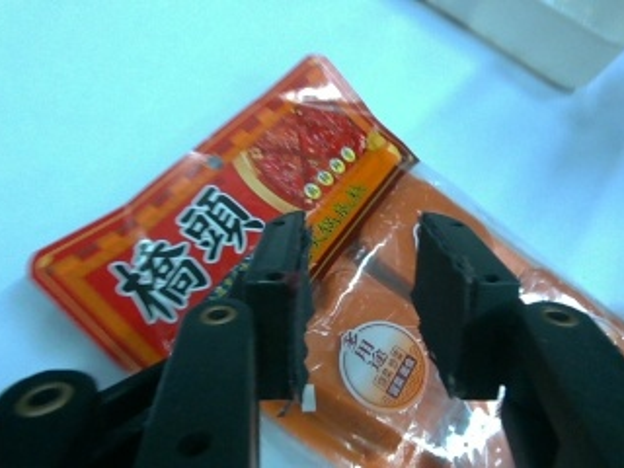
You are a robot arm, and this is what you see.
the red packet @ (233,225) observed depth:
8 inches
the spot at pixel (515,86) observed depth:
13 inches
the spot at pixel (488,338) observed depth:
3 inches
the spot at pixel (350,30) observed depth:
12 inches
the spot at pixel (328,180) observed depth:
9 inches
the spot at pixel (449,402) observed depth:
6 inches
